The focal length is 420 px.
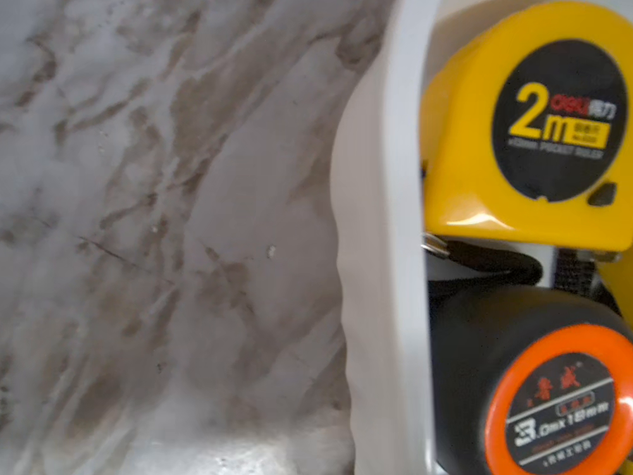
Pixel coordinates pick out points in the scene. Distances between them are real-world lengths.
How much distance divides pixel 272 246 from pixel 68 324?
0.215ft

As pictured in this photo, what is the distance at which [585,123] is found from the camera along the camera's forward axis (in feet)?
0.413

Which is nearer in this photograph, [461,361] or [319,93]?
[461,361]

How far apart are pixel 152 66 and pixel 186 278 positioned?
5.7 cm

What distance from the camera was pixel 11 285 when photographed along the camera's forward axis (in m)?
0.109

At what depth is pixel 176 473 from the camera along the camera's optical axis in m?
0.121

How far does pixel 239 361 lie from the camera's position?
128 mm

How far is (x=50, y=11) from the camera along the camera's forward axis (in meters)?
0.115

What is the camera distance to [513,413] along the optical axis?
0.108 m

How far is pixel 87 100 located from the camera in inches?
4.59

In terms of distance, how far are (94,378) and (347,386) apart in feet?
0.263

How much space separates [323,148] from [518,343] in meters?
0.072

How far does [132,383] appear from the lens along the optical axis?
0.118m

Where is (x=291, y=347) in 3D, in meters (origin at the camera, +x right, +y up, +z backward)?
(-0.009, -0.033, -0.133)

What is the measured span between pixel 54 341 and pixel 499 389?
120 mm

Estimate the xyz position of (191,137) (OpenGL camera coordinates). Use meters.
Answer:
(-0.037, 0.027, -0.125)

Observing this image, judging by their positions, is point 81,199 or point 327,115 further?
point 327,115

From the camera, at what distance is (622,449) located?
0.391 ft

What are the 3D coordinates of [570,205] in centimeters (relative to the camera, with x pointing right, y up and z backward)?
(6.1, 0.6, -12.5)

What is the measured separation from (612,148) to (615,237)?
21 millimetres
